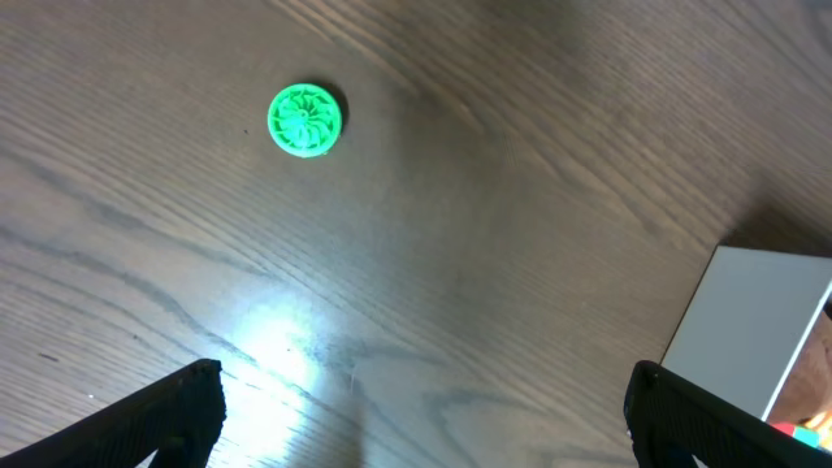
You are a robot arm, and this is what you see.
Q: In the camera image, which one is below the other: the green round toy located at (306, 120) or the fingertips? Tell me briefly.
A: The fingertips appear below the green round toy located at (306, 120) in the camera image.
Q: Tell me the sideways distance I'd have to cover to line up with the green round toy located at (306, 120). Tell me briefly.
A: My estimate is 0.081 m to the left.
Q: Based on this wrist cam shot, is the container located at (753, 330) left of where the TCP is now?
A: No.
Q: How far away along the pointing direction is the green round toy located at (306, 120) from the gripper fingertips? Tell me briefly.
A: 0.236 m in the pointing direction.
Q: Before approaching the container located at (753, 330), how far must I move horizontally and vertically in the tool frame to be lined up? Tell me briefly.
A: It's 0.245 m to the right and 0.125 m down.
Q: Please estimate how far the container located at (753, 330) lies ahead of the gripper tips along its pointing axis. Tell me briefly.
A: 0.174 m more.
